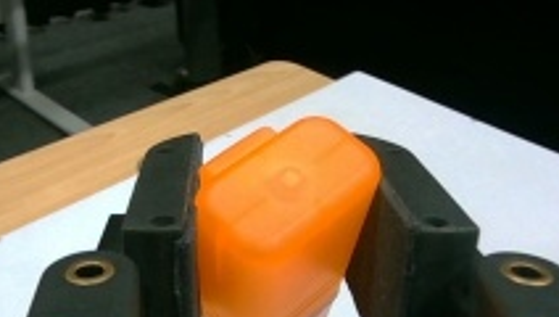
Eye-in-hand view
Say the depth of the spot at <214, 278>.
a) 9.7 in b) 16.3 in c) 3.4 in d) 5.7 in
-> c) 3.4 in
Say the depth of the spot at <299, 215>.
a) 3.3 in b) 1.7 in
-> a) 3.3 in
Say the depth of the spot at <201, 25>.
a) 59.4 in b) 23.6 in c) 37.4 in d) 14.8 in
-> a) 59.4 in
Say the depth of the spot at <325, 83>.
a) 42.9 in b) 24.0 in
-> b) 24.0 in
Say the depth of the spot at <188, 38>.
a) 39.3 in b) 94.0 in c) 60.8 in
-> c) 60.8 in
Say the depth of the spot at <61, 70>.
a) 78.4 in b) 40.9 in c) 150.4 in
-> a) 78.4 in
